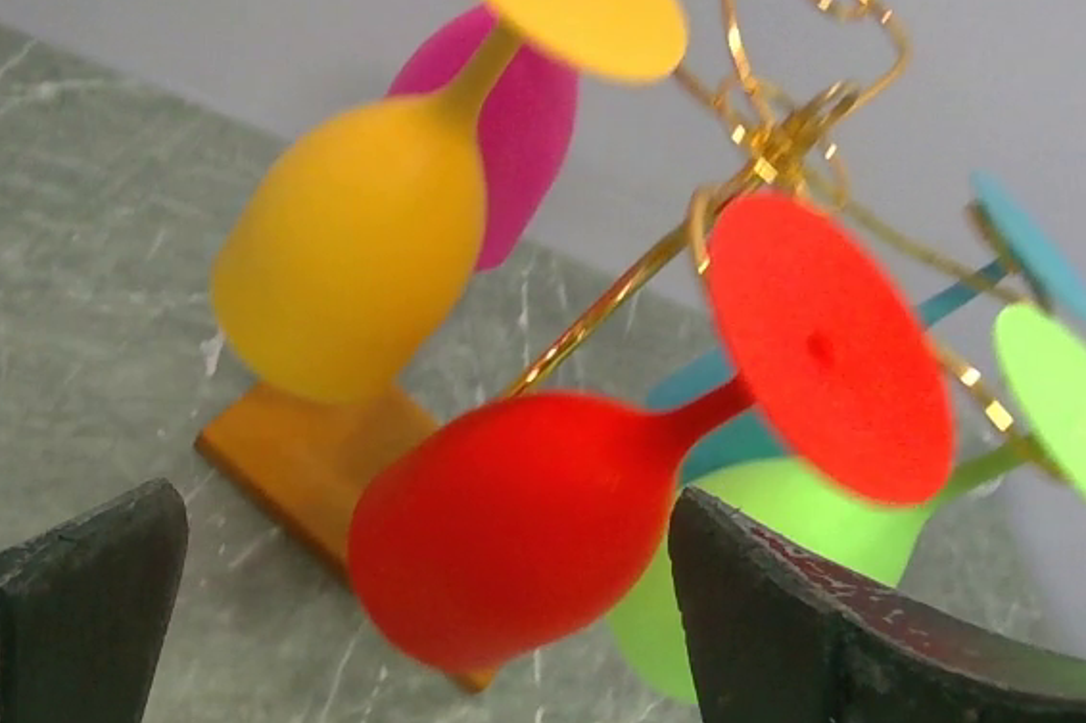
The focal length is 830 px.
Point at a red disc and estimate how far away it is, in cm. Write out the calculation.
Position in the image: (814, 315)
Edge pixels: (745, 196), (915, 501)
Size in pixels = sqrt((915 - 745)**2 + (501 - 196)**2) = 349 px
Real size ~ 7.2 cm
Depth = focal length * real size / size in pixels = 830 * 7.2 / 349 = 17.1 cm
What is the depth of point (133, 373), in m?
0.470
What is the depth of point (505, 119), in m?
0.303
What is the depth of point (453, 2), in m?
0.548
